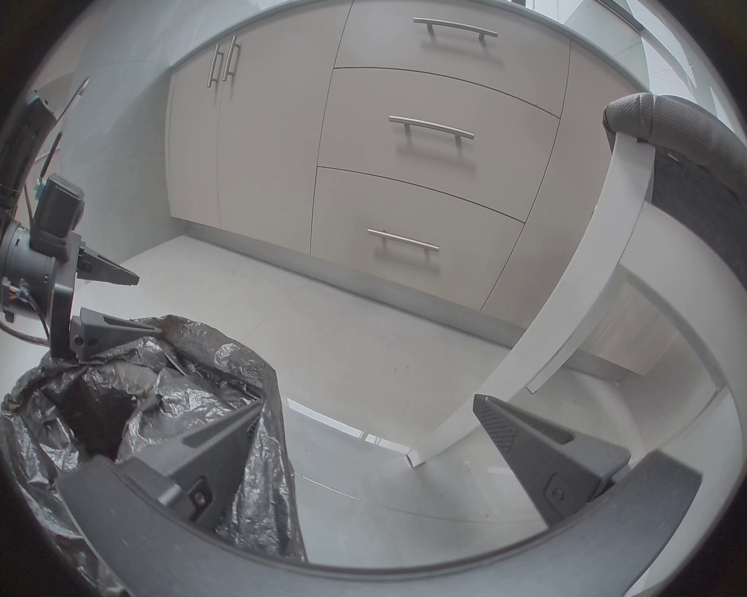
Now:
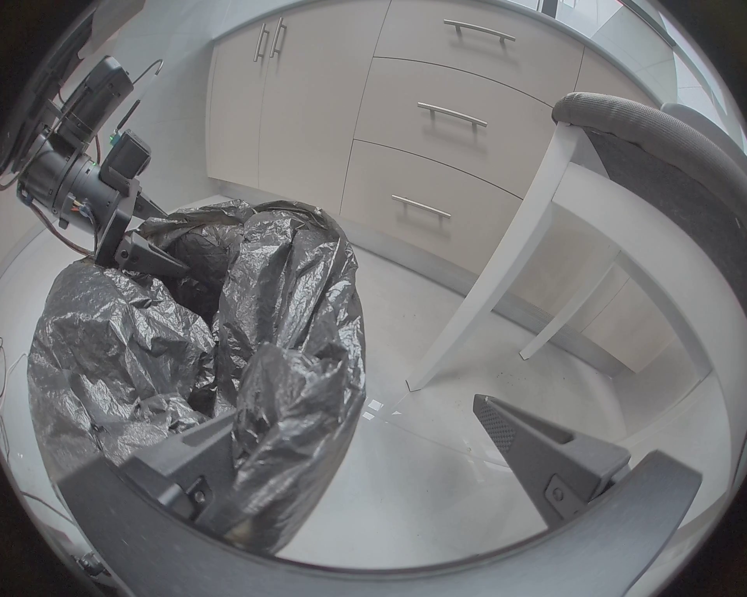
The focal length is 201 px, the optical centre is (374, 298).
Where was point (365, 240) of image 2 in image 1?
[342, 280]
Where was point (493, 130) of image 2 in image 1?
[480, 142]
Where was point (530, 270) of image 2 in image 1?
[532, 297]
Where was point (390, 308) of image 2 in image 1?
[379, 363]
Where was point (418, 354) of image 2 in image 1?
[417, 418]
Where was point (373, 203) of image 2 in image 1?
[347, 239]
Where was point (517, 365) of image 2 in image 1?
[527, 403]
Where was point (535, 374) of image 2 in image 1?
[546, 407]
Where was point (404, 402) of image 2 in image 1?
[407, 482]
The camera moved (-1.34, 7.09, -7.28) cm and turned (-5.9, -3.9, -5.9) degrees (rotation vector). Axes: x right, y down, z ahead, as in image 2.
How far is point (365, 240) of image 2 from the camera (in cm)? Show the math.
In image 1: (342, 280)
Lens distortion: small
Without the rotation = (342, 280) rotated by (5.9, 3.9, 5.9) degrees = (359, 257)
Parallax in y = 257 - 240 = 17 px
Pixels from centre = 257 - 298 = -41 px
Depth = (focal length * move down - pixels from centre * move ahead) / parallax = (201 * 7.09 - (-41) * (-7.28)) / 17 = (1425.09 - 298.48) / 17 = 1126.61 / 17 = 66.3 cm
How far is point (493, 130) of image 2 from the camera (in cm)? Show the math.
In image 1: (480, 142)
Lens distortion: too large to triangulate
Depth ≈ 30.7 cm
